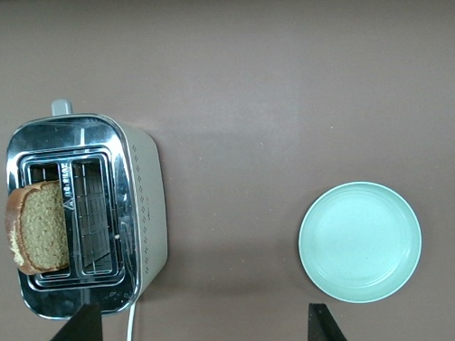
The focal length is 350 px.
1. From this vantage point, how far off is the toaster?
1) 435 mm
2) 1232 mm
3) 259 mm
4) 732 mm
1
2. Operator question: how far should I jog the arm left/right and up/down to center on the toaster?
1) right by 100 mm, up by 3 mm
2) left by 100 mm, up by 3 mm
2
